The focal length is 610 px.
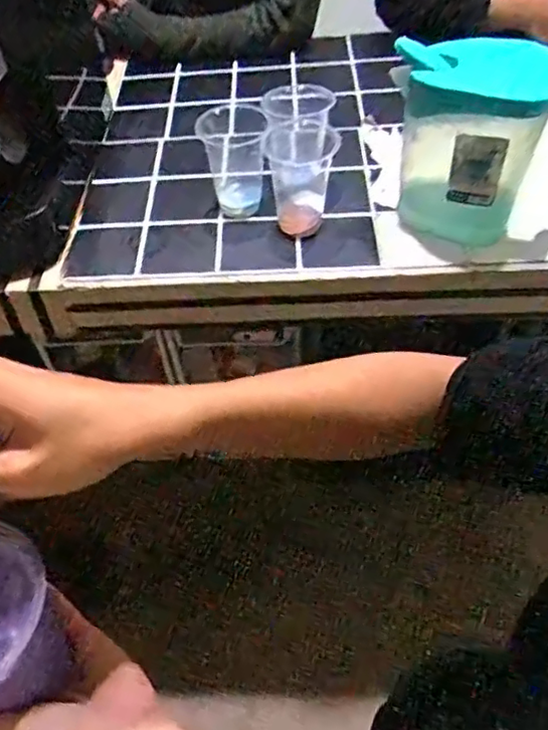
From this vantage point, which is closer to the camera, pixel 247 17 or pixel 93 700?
pixel 93 700

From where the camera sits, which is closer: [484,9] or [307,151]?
[307,151]

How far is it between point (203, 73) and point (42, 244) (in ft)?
1.418

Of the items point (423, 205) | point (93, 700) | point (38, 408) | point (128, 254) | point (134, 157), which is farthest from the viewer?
point (134, 157)

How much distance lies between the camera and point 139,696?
0.367 metres

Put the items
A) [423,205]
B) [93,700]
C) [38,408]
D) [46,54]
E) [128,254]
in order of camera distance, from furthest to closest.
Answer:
[46,54]
[128,254]
[423,205]
[93,700]
[38,408]

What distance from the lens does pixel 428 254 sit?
0.775 m

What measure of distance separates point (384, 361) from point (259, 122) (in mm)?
636

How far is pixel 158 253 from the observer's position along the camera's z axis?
2.662 ft

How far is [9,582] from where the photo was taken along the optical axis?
320 millimetres

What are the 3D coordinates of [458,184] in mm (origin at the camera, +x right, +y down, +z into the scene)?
(202, -200, 691)

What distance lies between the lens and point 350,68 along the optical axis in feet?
3.274

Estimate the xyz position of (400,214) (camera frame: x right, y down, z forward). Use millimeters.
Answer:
(150, -181, 743)

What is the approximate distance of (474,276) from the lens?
719 millimetres

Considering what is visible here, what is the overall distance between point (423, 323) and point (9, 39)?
33.06 inches

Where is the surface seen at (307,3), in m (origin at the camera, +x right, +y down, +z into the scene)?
(0.053, -0.594, 1.005)

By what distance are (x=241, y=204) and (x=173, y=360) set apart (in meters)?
0.227

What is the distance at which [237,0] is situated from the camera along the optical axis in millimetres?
1027

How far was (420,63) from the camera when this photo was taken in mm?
636

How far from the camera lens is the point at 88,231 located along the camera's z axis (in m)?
0.800

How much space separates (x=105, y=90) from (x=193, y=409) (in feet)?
2.719

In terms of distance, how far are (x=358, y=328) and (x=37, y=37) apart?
750 mm
